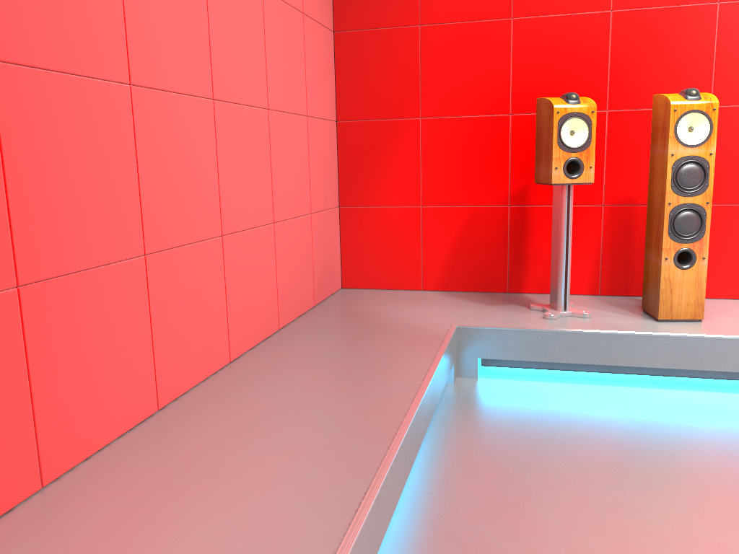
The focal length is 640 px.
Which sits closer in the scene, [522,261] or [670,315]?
[670,315]

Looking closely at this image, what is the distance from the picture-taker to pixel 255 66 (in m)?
2.67

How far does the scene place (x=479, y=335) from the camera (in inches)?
117

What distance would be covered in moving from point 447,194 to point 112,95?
7.29ft

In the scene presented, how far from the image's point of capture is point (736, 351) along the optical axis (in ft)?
8.85

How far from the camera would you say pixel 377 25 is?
360 cm

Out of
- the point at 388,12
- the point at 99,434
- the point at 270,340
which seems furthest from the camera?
the point at 388,12

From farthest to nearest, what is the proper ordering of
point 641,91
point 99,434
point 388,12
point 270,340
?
point 388,12, point 641,91, point 270,340, point 99,434

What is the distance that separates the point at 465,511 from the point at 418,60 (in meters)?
2.55

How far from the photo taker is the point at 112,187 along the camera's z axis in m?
1.78

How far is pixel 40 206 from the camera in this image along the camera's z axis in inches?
60.1

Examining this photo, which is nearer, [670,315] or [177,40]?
[177,40]

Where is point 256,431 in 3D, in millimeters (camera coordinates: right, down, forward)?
(-328, 450, 1860)

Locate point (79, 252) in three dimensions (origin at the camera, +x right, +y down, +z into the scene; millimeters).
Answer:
(-753, -65, 1663)

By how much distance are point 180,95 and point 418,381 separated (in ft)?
4.13

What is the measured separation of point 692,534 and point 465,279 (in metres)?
2.14

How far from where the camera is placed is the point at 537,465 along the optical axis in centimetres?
214

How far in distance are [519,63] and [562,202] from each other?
0.90 metres

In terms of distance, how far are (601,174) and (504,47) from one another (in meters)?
0.87

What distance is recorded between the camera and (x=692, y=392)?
277cm

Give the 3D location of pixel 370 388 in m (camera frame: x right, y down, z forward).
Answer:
(0.00, 0.38, 2.19)

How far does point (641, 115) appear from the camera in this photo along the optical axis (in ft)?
11.0

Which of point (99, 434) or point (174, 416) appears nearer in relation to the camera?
point (99, 434)
